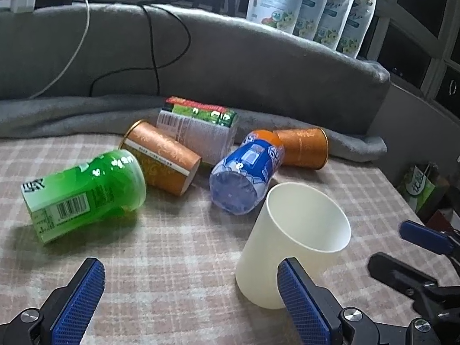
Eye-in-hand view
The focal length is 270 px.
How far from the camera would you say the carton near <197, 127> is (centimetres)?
Around 32.8 centimetres.
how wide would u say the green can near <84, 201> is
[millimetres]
I'd estimate 57 millimetres.
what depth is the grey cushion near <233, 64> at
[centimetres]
The grey cushion near <233, 64> sits about 39.9 centimetres away.
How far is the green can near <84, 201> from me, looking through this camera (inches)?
Looks like 8.9 inches.
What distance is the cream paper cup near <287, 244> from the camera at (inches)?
I'd estimate 6.6 inches.
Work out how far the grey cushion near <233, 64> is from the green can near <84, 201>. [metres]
0.321 metres or so.
